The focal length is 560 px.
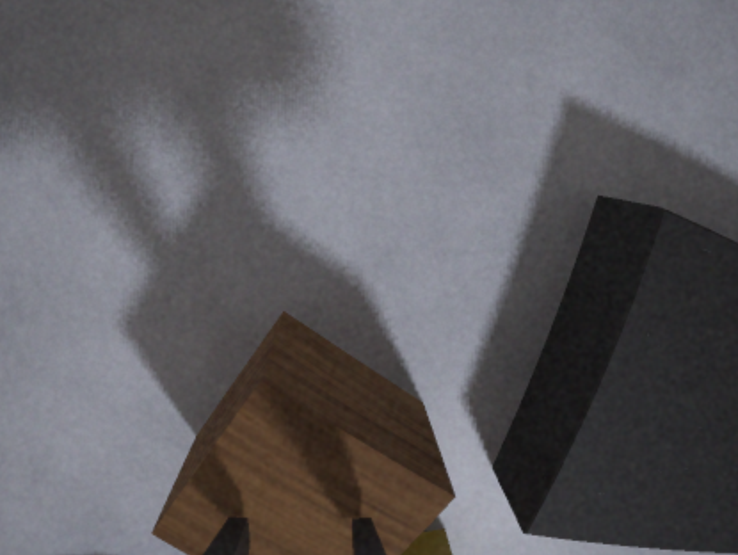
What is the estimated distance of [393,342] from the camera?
190mm

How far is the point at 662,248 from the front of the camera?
143 mm

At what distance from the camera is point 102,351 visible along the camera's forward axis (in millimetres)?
184

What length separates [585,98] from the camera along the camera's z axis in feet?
0.57

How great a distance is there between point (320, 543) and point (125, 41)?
165 mm

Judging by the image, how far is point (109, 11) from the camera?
0.523 ft

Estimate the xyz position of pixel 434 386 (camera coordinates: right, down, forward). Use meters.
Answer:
(0.023, 0.038, 0.194)

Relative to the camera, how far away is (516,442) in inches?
7.45

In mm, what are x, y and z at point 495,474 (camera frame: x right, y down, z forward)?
(47, 73, 197)

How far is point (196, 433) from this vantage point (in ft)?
0.63

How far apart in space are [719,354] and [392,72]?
0.14m

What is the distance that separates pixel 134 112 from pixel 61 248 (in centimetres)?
5.4

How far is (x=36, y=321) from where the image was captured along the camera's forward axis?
180mm
